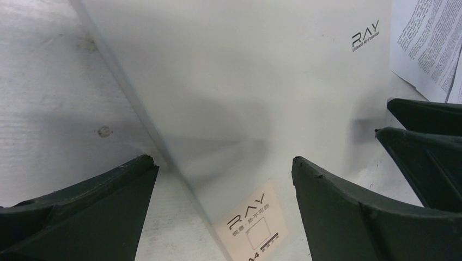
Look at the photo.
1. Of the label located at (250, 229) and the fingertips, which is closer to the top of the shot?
The fingertips
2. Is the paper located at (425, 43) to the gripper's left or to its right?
Right
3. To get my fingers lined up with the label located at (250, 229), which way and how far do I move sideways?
Right: 2.3cm
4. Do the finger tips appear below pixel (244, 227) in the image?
No
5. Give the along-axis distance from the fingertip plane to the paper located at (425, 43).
~17.0cm
